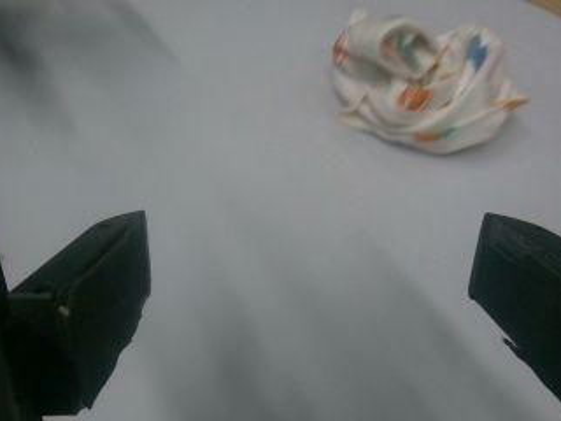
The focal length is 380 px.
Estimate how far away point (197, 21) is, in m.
0.337
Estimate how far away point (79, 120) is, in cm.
25.6
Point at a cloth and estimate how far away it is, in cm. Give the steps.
Location: (425, 79)
Endpoints: (332, 72), (527, 99)
Apparent size = sqrt((527 - 332)^2 + (99 - 72)^2) = 197 px
Actual size ≈ 12.4 cm
Distance = focal length * actual size / apparent size = 380 * 12.4 / 197 = 23.9 cm
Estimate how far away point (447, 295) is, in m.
0.185
